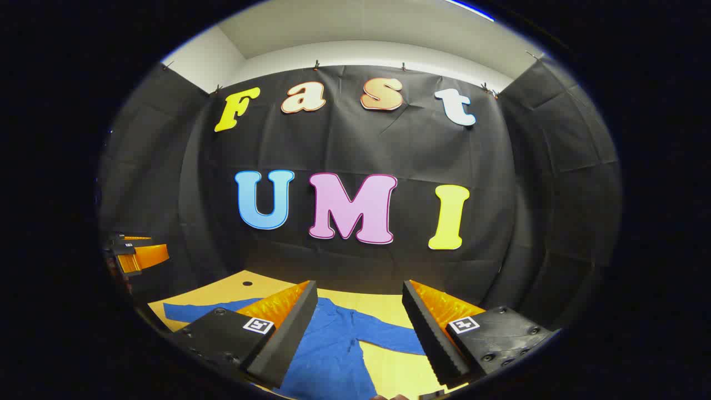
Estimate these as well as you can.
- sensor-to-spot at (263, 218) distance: 77.3 centimeters
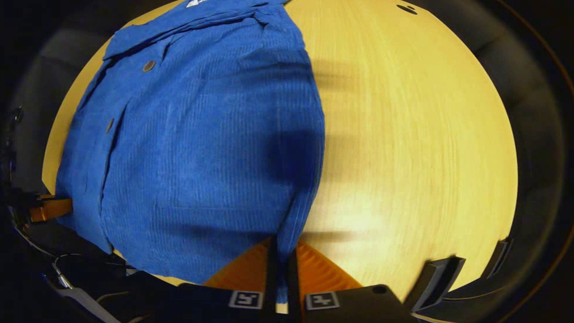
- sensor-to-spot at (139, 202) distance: 13.9 centimeters
